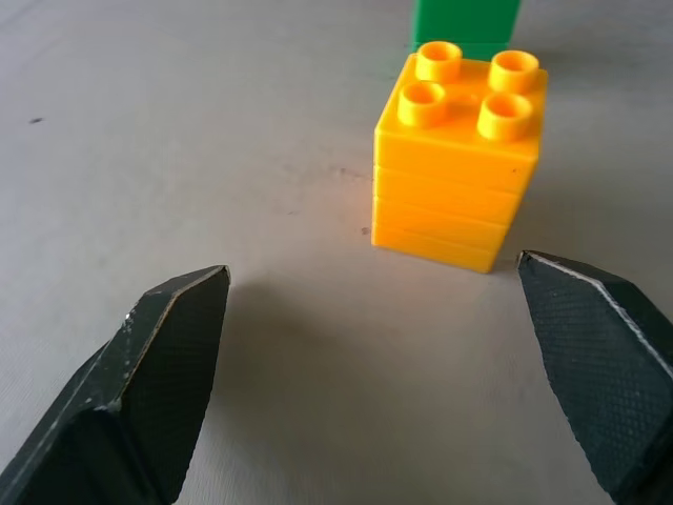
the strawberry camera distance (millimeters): Strawberry not visible
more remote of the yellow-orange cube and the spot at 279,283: spot at 279,283
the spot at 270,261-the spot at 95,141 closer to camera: spot at 270,261
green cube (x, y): 466,23
